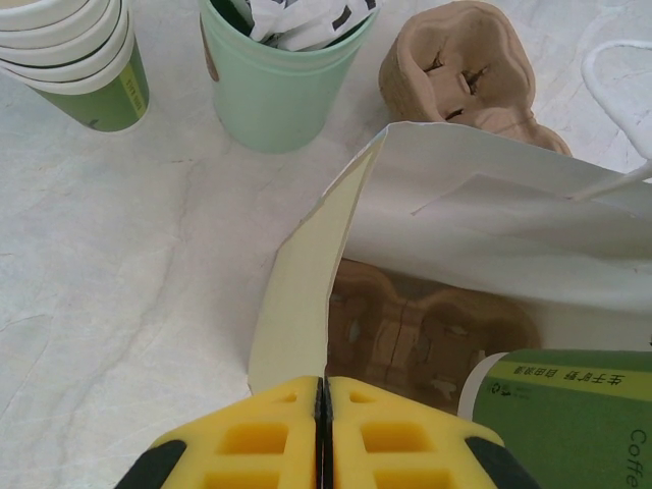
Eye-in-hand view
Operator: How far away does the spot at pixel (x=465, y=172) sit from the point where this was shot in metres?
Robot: It's 0.151m away.
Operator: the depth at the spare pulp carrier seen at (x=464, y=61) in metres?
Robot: That's 0.348m.
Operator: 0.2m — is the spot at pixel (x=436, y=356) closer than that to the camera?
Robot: no
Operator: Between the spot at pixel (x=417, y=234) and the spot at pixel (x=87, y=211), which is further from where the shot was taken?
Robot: The spot at pixel (x=87, y=211) sits farther back.
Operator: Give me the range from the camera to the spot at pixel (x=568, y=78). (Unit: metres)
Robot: 0.432m, roughly.
